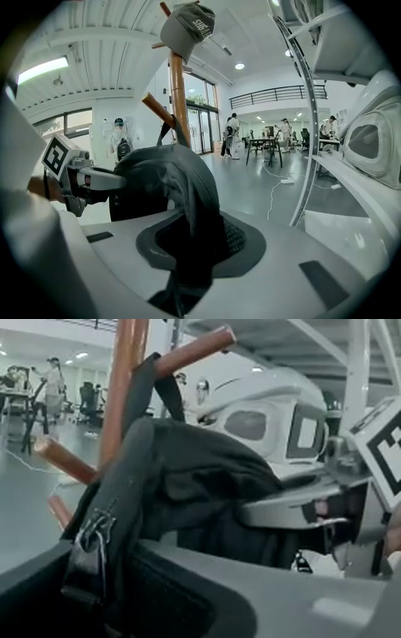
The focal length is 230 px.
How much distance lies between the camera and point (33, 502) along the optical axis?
4.550ft

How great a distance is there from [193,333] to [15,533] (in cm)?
141.6

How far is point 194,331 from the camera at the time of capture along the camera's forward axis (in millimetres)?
764

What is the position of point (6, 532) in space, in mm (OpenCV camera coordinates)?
(-1083, 390, 1021)

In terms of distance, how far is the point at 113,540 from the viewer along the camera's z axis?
94 millimetres

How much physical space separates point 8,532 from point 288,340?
1718mm

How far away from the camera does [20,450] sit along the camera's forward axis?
7.151ft

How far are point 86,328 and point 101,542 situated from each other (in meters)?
6.254

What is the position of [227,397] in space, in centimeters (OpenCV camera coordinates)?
(9.1, -23.7, 69.4)

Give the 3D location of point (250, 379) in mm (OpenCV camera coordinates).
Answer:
(155, -272, 653)

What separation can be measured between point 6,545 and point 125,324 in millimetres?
1344

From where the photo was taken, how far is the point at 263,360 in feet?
3.675

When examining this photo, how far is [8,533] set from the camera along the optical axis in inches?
40.21

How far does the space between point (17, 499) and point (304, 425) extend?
1785mm

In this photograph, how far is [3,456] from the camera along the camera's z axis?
73.74 inches

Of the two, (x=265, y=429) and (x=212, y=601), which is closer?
(x=212, y=601)

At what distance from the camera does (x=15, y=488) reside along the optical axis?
143.6 centimetres

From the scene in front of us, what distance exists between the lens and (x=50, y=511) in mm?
1367

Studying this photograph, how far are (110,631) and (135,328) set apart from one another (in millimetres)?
232
